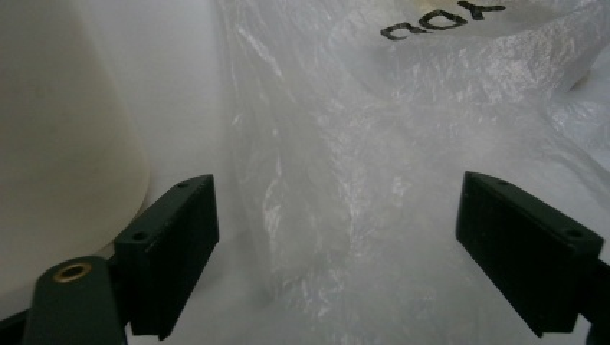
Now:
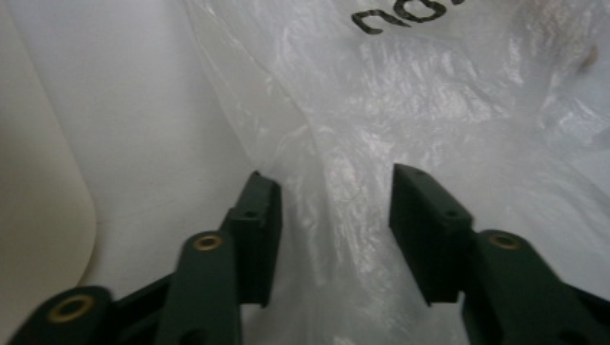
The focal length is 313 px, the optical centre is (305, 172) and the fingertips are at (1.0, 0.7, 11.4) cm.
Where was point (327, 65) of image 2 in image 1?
[357, 67]
